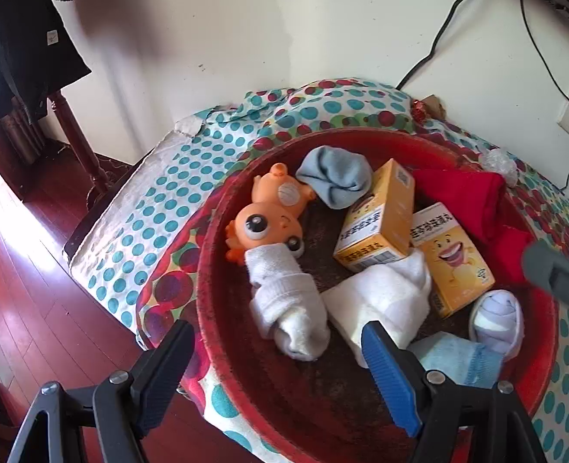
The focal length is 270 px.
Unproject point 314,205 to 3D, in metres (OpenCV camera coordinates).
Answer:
(0.028, -0.025, 0.249)

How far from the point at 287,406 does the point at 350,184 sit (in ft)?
0.535

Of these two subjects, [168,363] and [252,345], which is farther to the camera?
[252,345]

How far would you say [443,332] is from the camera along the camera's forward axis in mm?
152

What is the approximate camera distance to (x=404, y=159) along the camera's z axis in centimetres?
28.4

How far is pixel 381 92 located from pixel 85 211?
1.329 meters

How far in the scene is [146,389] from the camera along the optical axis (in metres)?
0.060

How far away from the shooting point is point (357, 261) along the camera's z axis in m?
0.190

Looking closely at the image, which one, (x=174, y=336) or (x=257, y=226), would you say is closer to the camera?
(x=174, y=336)

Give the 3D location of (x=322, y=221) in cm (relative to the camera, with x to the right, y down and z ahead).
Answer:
(3.4, -0.9, 23.9)

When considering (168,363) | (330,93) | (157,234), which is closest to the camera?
(168,363)

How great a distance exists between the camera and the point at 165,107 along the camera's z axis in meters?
0.690

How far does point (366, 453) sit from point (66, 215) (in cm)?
152.0

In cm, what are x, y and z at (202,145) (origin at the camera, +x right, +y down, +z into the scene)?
(-18.0, -19.3, 55.3)

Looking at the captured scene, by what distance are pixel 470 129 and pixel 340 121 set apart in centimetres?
26.0

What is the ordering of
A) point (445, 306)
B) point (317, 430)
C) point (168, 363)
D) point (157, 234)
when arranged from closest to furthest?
point (168, 363) < point (317, 430) < point (445, 306) < point (157, 234)

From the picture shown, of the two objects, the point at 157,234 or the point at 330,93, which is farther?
the point at 157,234

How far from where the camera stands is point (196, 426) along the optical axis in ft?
1.952

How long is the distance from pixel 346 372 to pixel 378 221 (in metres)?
0.105

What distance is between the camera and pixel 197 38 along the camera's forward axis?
469 millimetres

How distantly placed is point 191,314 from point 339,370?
0.116 m

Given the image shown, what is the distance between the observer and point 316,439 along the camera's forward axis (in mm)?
131

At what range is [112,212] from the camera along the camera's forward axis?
0.441 meters
